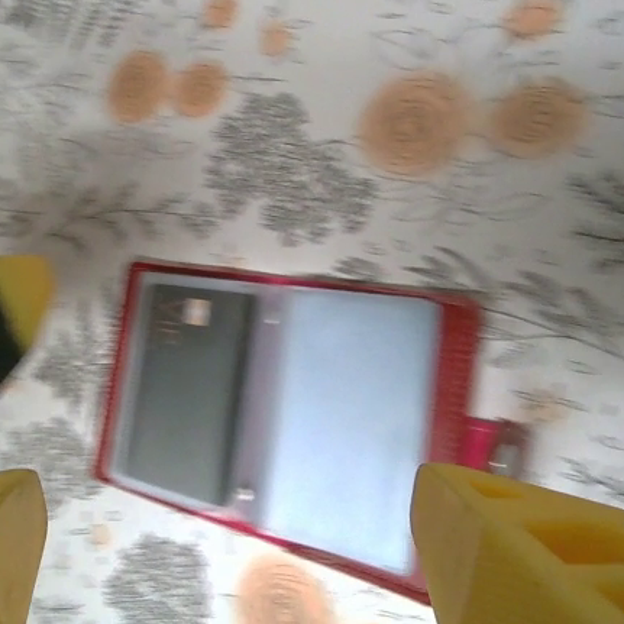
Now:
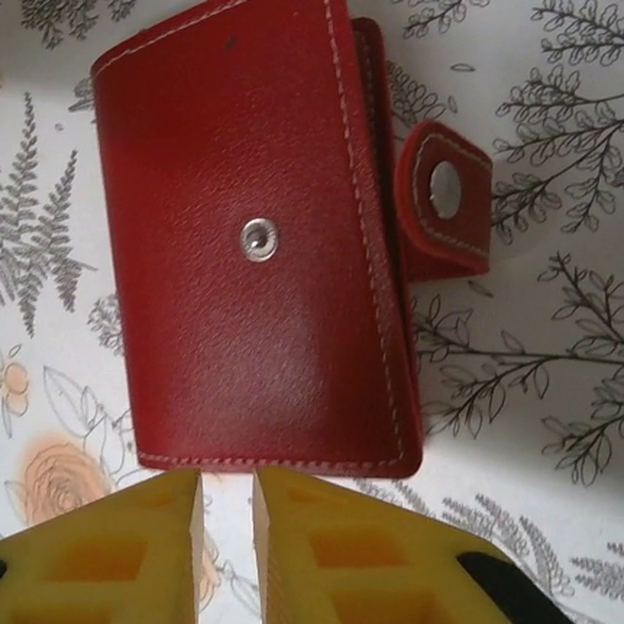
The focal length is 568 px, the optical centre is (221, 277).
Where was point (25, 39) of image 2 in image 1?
[266, 237]
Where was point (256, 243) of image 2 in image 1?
moved
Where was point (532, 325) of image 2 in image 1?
out of view
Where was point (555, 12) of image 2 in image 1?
out of view
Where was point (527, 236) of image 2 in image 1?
out of view
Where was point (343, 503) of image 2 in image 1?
on the gripper
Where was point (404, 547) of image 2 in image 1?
on the gripper
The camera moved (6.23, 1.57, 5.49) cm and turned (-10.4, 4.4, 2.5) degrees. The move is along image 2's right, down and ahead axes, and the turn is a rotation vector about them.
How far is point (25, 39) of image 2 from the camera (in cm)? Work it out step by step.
In image 1: (266, 237)
Lens distortion: small
Without the rotation = (266, 237) rotated by (10.4, -4.4, -2.5) degrees = (219, 130)
Disparity in x = 219 - 25 = 194 px
Pixels from centre = 219 - 221 = -2 px
Depth = (focal length · move right - pixels from centre · move ahead) / disparity = (568 · 6.23 - (-2) · 5.49) / 194 = (3538.64 - (-10.98)) / 194 = 3549.62 / 194 = 18.3 cm
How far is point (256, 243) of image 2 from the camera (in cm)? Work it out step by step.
In image 1: it moved, so can't triangulate
Estimated depth ≈ 12.0 cm
